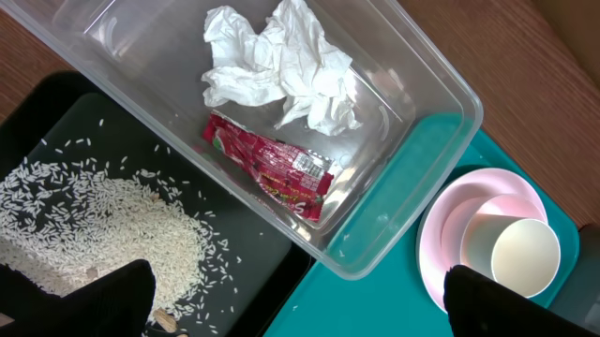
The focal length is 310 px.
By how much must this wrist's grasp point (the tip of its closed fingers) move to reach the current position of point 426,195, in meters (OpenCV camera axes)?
(0.101, -0.013, 0.149)

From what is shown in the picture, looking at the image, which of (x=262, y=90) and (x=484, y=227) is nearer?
(x=262, y=90)

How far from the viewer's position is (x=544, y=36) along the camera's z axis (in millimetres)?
391

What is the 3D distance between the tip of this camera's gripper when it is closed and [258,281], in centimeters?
24.5

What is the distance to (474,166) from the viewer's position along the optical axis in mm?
372

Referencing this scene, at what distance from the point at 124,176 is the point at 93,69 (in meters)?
0.118

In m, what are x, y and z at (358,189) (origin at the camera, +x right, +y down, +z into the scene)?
(0.062, 0.022, 0.334)

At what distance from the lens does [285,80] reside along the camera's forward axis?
0.261 meters

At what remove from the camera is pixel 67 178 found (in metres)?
0.275

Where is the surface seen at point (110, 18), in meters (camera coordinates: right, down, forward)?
(-0.173, -0.137, 0.272)

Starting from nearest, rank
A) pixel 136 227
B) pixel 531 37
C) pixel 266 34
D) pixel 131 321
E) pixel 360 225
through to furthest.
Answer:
pixel 131 321 < pixel 266 34 < pixel 136 227 < pixel 360 225 < pixel 531 37

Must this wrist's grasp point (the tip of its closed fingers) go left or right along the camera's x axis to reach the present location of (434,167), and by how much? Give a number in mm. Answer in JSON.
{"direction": "right", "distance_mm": 116}

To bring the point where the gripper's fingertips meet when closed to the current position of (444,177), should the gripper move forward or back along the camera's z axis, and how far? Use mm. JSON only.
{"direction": "forward", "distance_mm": 149}

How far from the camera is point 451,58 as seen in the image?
36.3cm

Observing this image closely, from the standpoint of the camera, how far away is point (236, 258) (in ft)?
1.030

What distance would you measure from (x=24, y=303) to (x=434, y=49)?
0.416 m

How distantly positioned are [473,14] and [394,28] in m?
0.194

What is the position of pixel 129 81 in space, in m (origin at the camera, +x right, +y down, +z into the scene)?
(-0.157, -0.081, 0.277)

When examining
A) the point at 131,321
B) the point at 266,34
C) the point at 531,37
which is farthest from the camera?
the point at 531,37

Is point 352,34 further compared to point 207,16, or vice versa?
point 352,34

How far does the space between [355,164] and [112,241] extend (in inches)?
10.02

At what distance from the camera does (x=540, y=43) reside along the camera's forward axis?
39.1 cm

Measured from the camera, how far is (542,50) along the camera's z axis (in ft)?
1.287

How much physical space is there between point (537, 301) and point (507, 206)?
0.572 feet

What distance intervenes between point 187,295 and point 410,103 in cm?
31.1

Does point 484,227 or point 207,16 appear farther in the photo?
point 484,227

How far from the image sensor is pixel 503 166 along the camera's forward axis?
373mm
